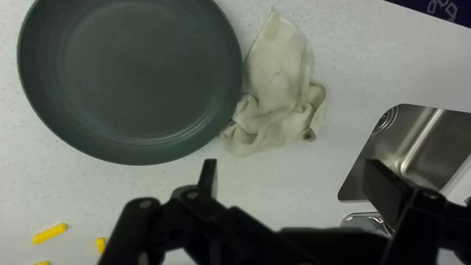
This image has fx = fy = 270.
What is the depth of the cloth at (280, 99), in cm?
39.0
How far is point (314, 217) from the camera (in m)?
0.65
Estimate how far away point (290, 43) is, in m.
0.37
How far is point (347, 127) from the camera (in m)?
0.51
